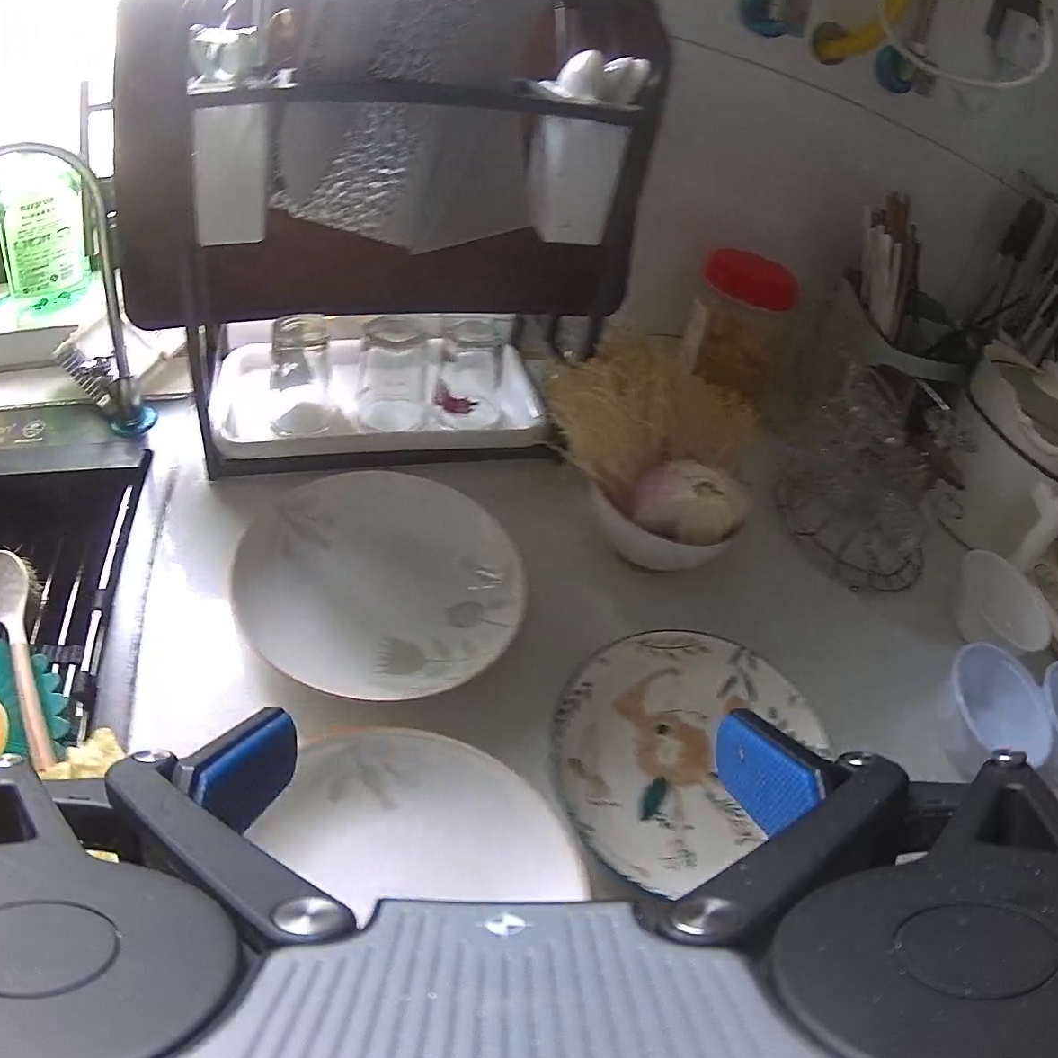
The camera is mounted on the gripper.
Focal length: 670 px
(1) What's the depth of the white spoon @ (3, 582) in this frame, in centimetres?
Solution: 43.2 cm
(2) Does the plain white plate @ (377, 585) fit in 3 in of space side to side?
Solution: no
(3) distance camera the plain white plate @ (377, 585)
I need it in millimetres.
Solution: 442 mm
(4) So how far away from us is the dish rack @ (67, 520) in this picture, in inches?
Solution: 19.1 in
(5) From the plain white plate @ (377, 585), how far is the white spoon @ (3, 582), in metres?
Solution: 0.323 m
